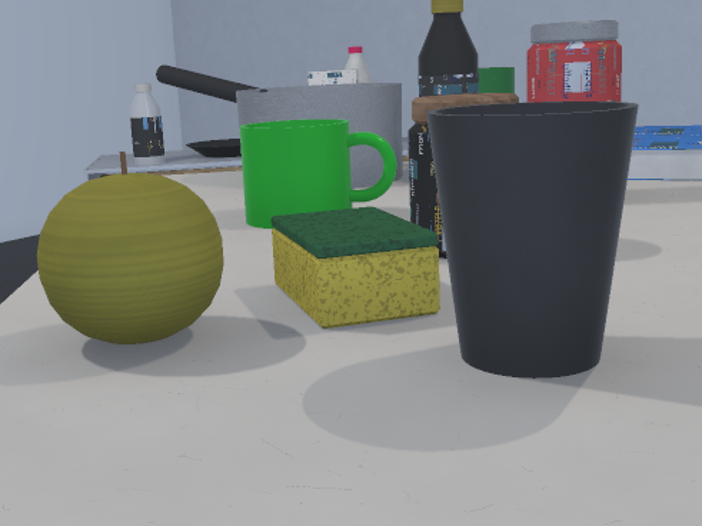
how far away is the cup at pixel x=532, y=227 from the camera in this shot
Roughly is fine.

The scene depth at the cup at pixel x=532, y=227 is 32 cm.

what depth is the mug at pixel x=305, y=167 at
Roughly is fine.

Seen from the camera, the mug at pixel x=305, y=167 lies at a depth of 65 cm.

Quick one: depth of the book at pixel x=694, y=153? Roughly is fine.

The camera is separated from the book at pixel x=694, y=153 by 81 cm.

